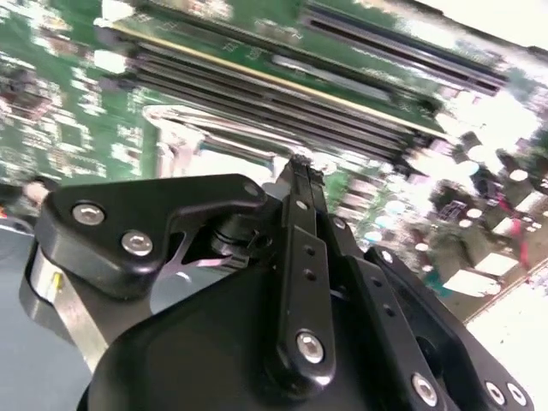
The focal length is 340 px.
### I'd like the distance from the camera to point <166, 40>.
~12.0 centimetres

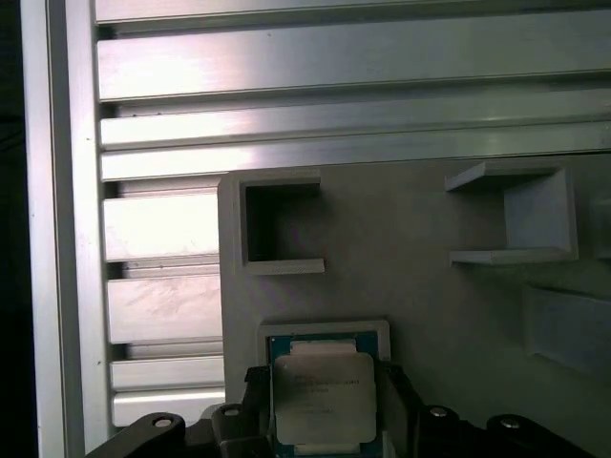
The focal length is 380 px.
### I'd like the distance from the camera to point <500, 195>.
~17.7 centimetres

